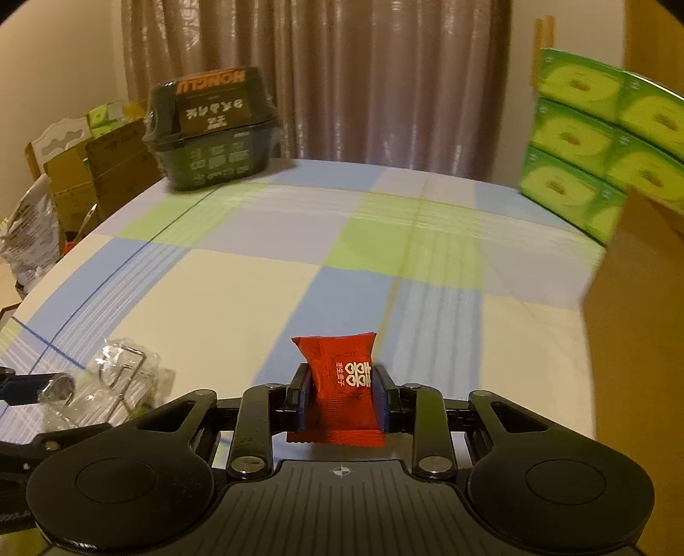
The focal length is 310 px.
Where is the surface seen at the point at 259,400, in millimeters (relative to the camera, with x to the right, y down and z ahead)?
(-23, 30, 86)

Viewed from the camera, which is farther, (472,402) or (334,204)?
(334,204)

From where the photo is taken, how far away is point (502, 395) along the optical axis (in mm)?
186

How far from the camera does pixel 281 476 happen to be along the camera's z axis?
5.4cm

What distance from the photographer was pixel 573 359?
20.2cm

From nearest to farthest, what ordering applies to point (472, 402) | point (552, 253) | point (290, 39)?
point (472, 402) < point (552, 253) < point (290, 39)

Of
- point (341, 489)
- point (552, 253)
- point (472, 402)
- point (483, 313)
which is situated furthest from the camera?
point (552, 253)

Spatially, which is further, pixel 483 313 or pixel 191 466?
pixel 483 313

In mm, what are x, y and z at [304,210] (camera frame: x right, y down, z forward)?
(-42, -100, 368)

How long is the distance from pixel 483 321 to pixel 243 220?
0.907 feet

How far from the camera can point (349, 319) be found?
0.785 feet

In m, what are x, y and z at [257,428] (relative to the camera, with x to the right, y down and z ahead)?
(-0.020, 0.032, 0.071)

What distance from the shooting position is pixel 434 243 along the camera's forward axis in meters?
0.316

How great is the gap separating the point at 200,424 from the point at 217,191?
1.367ft

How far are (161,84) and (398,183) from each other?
365 millimetres

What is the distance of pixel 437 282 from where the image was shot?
270mm

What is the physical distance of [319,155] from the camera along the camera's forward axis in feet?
4.134

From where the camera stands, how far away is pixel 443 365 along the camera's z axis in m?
0.207

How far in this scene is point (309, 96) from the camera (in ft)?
3.604

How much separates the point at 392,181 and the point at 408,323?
269mm

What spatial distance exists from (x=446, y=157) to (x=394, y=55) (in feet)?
1.509

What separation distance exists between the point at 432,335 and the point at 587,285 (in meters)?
0.204

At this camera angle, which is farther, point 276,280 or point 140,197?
point 140,197
